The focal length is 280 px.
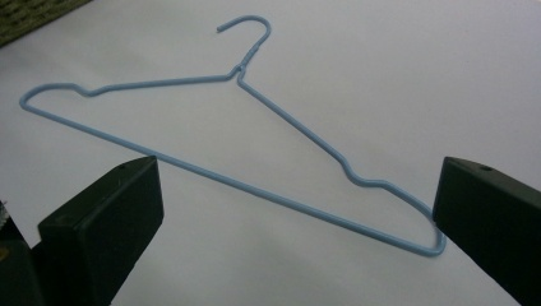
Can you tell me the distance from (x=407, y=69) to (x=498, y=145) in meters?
0.10

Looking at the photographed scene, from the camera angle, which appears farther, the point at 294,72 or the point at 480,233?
the point at 294,72

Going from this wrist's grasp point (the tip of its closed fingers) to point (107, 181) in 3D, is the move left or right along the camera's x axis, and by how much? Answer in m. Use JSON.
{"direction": "left", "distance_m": 0.052}

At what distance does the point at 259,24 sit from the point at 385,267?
0.894 ft

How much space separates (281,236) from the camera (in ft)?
0.64

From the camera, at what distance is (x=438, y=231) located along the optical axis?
18.8 cm

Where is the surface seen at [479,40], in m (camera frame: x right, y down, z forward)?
(0.210, -0.114, 0.274)

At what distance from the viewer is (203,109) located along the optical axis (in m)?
0.26

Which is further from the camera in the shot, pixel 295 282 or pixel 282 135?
pixel 282 135

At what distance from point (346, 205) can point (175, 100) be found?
185mm

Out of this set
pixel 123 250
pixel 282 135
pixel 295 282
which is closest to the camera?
pixel 123 250

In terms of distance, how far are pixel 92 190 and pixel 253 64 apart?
0.781 ft

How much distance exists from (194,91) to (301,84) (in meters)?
0.10

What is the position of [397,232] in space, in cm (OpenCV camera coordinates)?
(8.8, 5.4, 19.0)

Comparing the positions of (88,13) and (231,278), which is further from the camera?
(88,13)

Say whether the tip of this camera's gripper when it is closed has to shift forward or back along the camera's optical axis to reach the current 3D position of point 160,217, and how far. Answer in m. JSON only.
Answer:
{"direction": "back", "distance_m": 0.023}

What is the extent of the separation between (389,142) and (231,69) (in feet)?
0.54

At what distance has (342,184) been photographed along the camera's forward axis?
8.30 inches

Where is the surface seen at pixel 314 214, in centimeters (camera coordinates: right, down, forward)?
(3.3, 4.4, 20.0)

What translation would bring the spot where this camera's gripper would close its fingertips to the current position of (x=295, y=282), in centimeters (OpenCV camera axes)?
(0.8, 7.6, 6.8)

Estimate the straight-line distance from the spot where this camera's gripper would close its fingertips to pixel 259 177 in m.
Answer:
0.11

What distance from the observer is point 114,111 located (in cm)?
26.8

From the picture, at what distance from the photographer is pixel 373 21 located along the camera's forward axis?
0.990ft

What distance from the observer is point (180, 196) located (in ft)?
0.71

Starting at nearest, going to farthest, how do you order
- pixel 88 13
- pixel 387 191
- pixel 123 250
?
1. pixel 123 250
2. pixel 387 191
3. pixel 88 13

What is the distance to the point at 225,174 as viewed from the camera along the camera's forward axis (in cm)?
22.4

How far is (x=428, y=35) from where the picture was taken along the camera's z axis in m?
0.28
